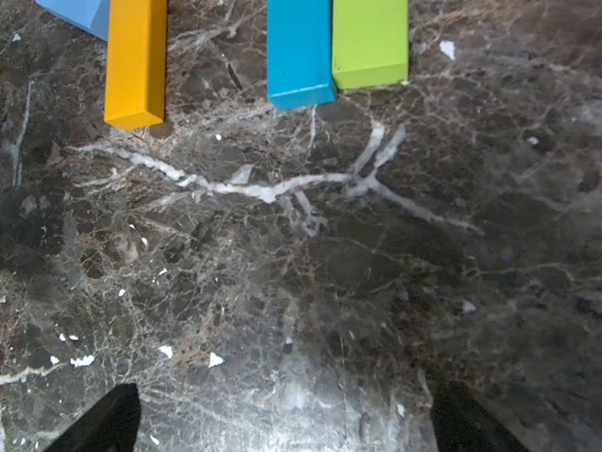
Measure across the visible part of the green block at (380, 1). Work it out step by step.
Real span ≈ 3.0 cm
Opposite edges: (333, 1), (408, 1)
Span in the image = 408 - 333 = 75 px
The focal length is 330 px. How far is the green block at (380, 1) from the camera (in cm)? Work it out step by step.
Distance = focal length × real span / span in the image = 330 × 3.0 / 75 = 13.2 cm
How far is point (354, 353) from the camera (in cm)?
13.4
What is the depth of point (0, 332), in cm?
21.0
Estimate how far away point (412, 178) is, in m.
0.135
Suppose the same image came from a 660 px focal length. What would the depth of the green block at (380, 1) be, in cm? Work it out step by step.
Distance = focal length × real span / span in the image = 660 × 3.0 / 75 = 26.4 cm
